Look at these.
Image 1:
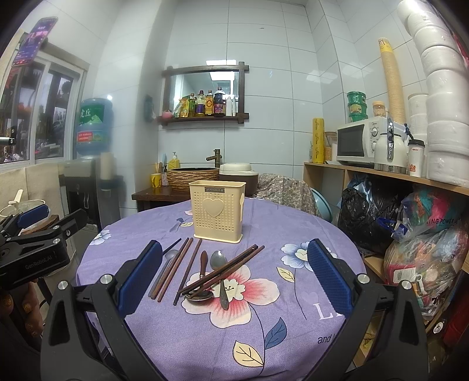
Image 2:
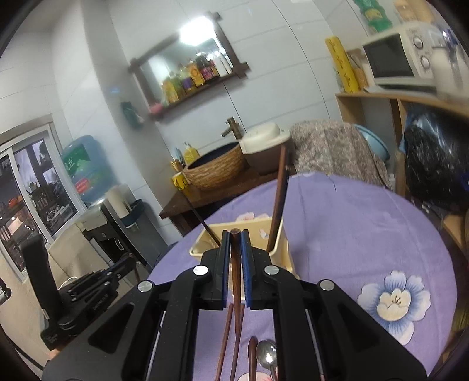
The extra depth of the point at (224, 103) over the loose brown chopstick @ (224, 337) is 863 millimetres.
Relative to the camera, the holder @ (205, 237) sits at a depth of 303 millimetres.
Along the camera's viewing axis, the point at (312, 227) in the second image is 398 millimetres out.
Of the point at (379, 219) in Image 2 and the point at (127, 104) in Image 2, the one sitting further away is the point at (127, 104) in Image 2.
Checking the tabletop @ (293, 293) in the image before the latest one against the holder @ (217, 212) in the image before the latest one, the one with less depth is the tabletop.
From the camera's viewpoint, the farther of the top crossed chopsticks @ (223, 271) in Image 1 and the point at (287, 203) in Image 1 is the point at (287, 203) in Image 1.
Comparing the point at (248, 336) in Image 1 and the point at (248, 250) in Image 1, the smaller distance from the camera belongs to the point at (248, 336) in Image 1.
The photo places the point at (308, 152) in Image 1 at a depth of 1477 millimetres.
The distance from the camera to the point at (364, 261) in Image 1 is 618 millimetres.
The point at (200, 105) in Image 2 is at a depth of 1129 millimetres.
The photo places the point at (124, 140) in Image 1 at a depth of 1060 millimetres.
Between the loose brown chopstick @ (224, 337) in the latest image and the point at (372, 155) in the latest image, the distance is 932 millimetres.
